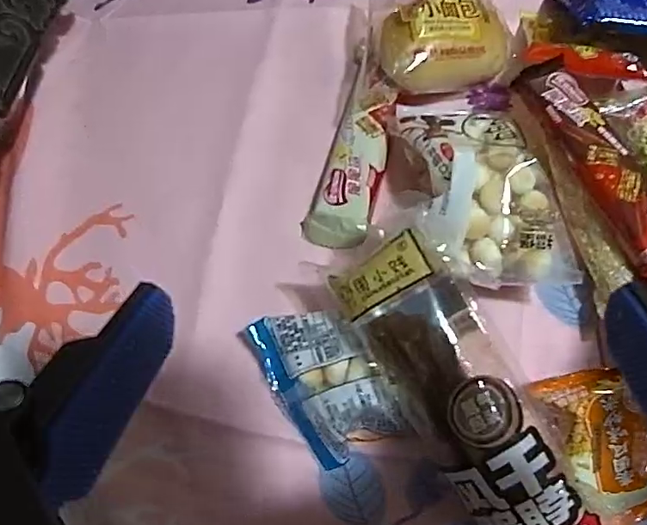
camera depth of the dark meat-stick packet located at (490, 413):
0.17 m
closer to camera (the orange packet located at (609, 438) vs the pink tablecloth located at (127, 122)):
the orange packet
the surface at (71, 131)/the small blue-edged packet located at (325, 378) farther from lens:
the surface at (71, 131)
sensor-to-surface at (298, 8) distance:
0.32 m
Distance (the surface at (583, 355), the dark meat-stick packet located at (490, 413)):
0.07 m
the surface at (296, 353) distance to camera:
0.22 m
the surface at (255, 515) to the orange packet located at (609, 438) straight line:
0.15 m
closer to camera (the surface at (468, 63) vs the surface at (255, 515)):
the surface at (255, 515)
